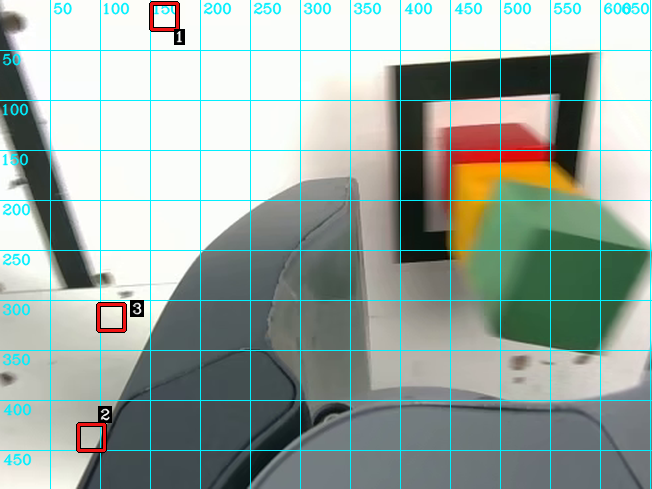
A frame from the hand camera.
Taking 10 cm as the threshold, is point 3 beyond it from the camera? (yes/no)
yes
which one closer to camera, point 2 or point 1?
point 1
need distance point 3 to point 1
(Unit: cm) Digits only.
17.2
